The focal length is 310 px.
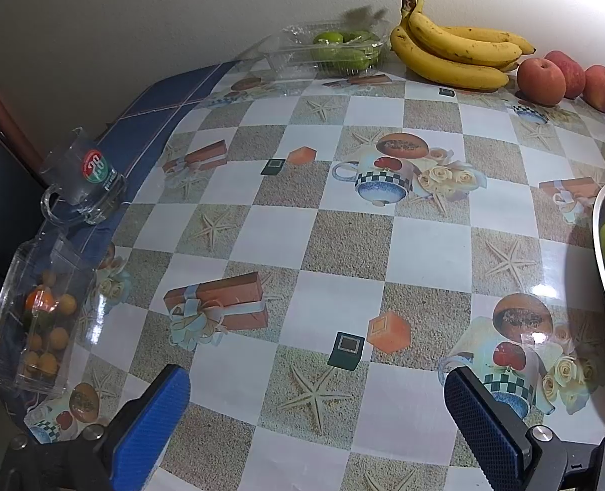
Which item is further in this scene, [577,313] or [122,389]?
[122,389]

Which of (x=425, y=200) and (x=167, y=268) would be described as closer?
(x=425, y=200)

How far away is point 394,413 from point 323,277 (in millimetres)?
112

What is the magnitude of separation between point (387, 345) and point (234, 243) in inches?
6.15

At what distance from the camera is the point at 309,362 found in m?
0.198

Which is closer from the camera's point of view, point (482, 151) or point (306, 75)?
point (482, 151)

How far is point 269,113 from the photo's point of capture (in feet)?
1.199

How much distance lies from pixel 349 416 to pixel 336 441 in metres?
0.019

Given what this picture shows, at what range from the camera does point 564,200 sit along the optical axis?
0.707 feet

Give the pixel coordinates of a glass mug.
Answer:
(82, 180)

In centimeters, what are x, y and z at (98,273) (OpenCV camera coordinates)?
(-23.7, 2.6, 29.9)

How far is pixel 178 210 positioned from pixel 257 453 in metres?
0.251

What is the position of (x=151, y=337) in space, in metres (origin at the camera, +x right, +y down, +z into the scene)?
(-0.133, 0.078, 0.238)

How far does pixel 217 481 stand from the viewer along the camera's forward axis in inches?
6.35

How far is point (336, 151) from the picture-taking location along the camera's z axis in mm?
306

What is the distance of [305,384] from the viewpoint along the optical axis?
191 mm

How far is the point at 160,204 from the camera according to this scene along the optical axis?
1.082 feet

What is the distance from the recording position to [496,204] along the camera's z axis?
0.759ft
